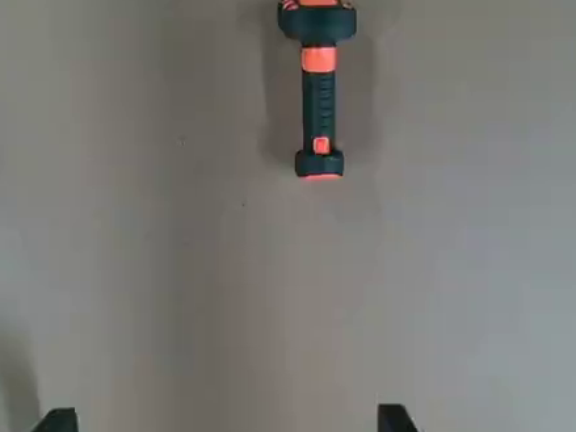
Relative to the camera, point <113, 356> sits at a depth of 58 centimetres.
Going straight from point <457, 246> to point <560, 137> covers 16 centimetres.
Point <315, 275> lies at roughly 58 centimetres from the camera.
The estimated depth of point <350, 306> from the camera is 59 centimetres.
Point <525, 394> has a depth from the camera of 61 centimetres.
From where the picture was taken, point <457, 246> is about 58 centimetres away.
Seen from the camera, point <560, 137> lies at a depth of 57 centimetres.
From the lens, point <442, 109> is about 56 centimetres away.
